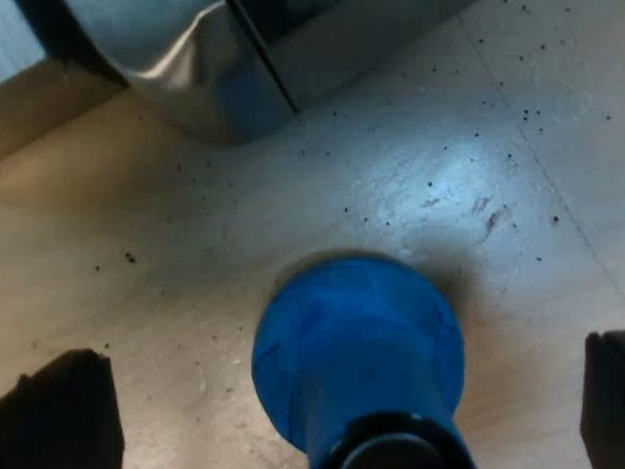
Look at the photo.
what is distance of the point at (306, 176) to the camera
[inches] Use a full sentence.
Relative to the camera, the point at (306, 176) sits at a depth of 6.3 in.

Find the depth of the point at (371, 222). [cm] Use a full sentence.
The point at (371, 222) lies at roughly 16.2 cm from the camera.

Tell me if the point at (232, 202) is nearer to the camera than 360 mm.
Yes

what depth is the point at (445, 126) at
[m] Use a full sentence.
From the viewpoint of this photo, the point at (445, 126) is 0.160 m away.

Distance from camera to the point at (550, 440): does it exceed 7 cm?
Yes

